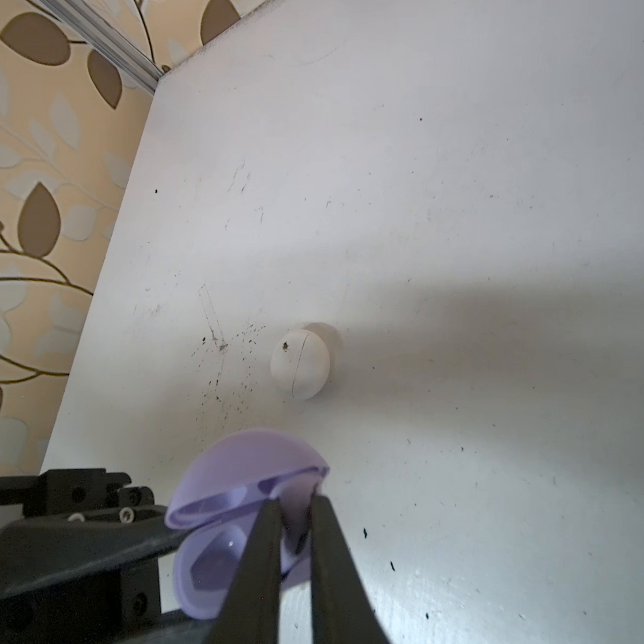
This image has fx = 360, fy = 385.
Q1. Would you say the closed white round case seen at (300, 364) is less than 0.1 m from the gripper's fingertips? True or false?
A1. false

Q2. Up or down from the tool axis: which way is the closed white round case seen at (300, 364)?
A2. down

